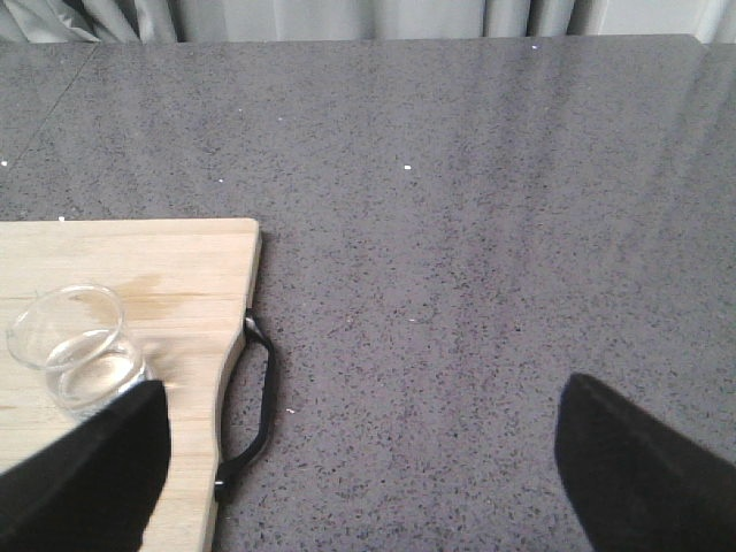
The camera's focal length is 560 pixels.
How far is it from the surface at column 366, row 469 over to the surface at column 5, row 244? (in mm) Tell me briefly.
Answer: I get 286 millimeters.
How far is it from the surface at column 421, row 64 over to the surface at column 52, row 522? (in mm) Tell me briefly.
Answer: I get 590 millimeters.
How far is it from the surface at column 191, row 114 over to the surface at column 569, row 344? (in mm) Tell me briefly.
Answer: I get 394 millimeters.
